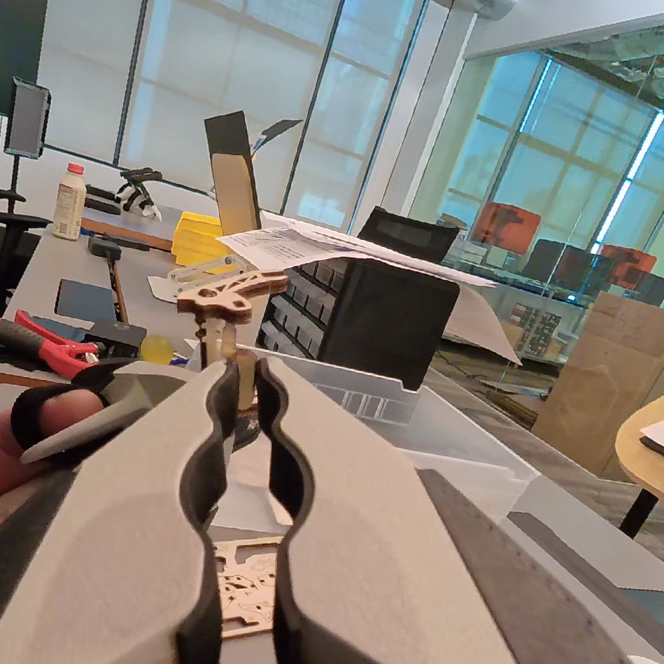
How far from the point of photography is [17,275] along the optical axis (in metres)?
1.985

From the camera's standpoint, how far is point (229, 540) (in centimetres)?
41.8

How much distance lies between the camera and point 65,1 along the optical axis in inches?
169.94

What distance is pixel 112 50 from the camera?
4.518m

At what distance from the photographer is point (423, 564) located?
7.6 centimetres
